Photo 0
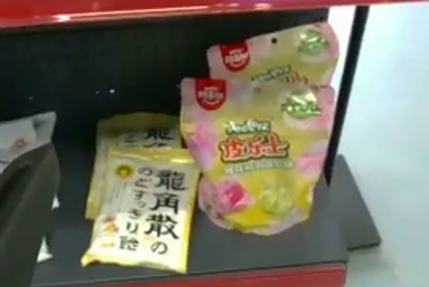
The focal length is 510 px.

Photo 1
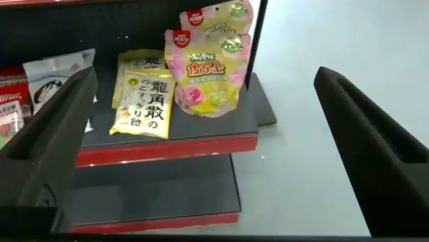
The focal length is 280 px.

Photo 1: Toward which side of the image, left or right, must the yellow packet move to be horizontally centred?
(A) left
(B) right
B
